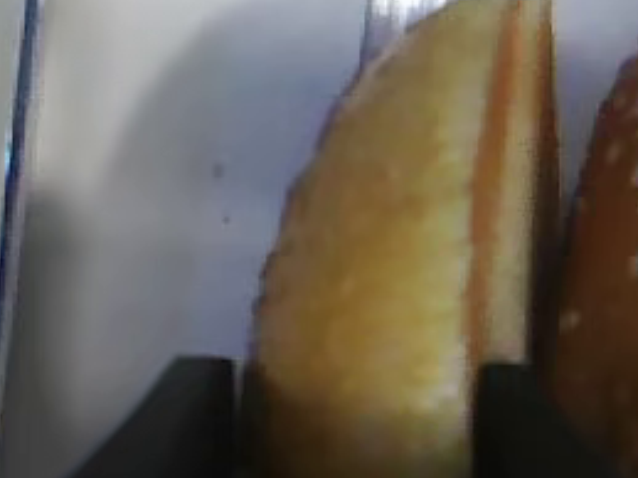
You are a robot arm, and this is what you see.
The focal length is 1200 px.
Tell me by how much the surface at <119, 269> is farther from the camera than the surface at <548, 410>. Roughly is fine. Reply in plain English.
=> Measured from the camera, the surface at <119, 269> sits behind the surface at <548, 410> by 106 millimetres.
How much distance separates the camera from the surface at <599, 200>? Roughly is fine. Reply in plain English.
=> Looking through the camera, the surface at <599, 200> is about 123 millimetres away.
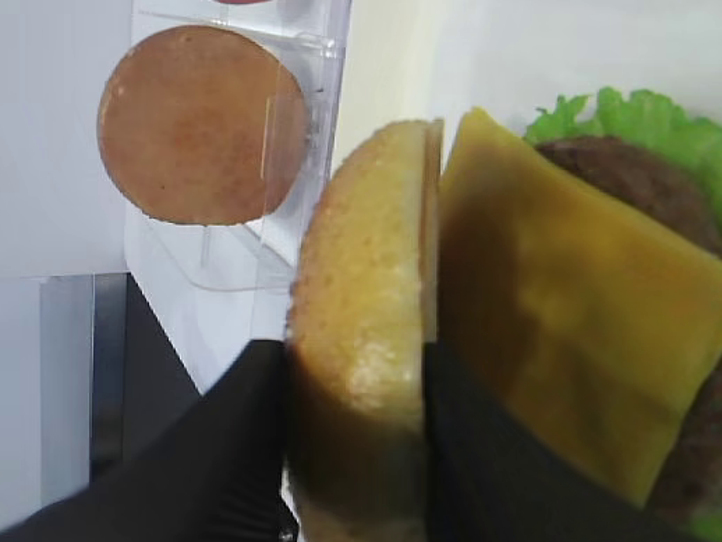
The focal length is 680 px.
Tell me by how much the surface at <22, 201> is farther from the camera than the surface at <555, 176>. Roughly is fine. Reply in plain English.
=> Measured from the camera, the surface at <22, 201> sits behind the surface at <555, 176> by 586 millimetres.
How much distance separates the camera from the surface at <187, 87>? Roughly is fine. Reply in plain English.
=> Looking through the camera, the surface at <187, 87> is about 305 millimetres away.
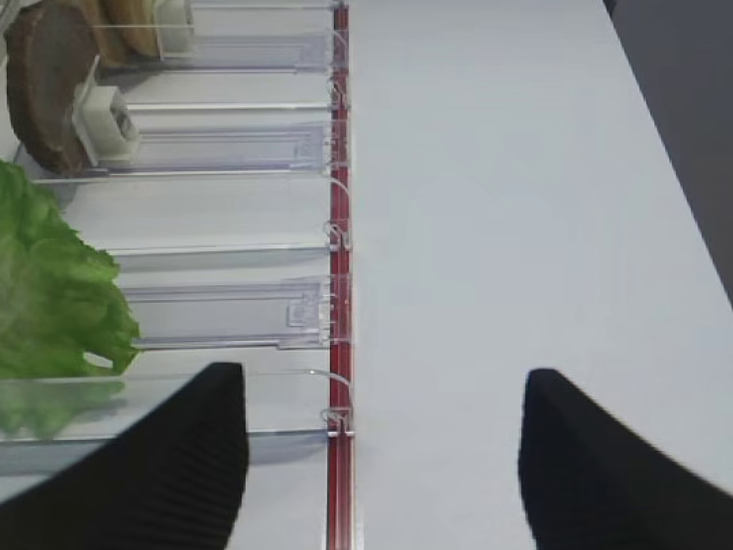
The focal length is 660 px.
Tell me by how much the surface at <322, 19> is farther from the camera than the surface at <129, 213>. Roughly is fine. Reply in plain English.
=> Measured from the camera, the surface at <322, 19> sits behind the surface at <129, 213> by 110 millimetres.
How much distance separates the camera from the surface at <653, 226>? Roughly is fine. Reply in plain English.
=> Looking through the camera, the surface at <653, 226> is about 374 millimetres away.
